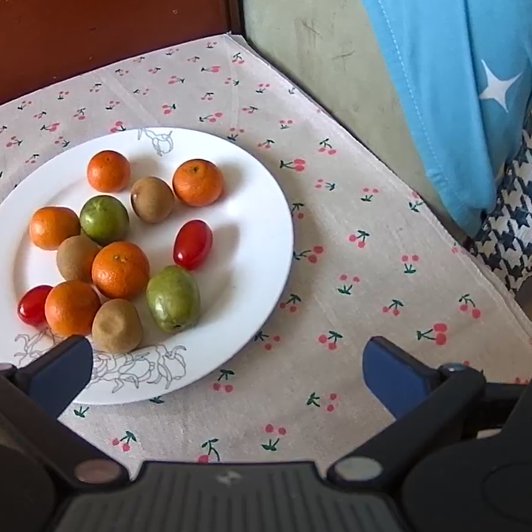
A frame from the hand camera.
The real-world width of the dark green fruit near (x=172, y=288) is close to 3 centimeters.
